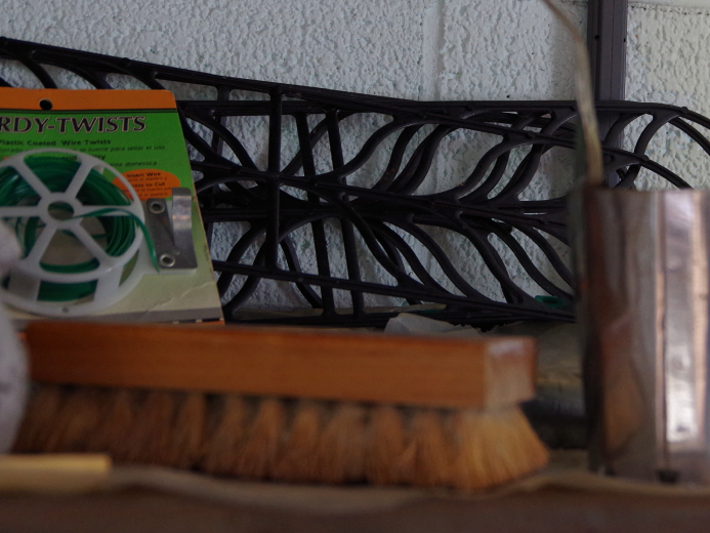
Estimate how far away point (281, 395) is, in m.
0.640
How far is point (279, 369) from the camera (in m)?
0.654
